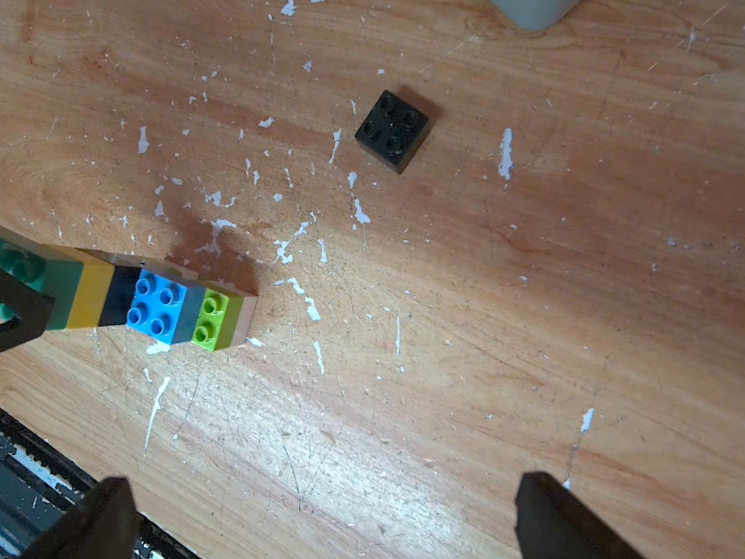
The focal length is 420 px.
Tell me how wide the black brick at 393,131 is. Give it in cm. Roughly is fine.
Roughly 3 cm
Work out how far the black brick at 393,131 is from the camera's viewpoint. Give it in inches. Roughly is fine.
Roughly 9 in
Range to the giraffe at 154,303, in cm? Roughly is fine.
Roughly 23 cm
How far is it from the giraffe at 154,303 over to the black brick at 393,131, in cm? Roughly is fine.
Roughly 16 cm
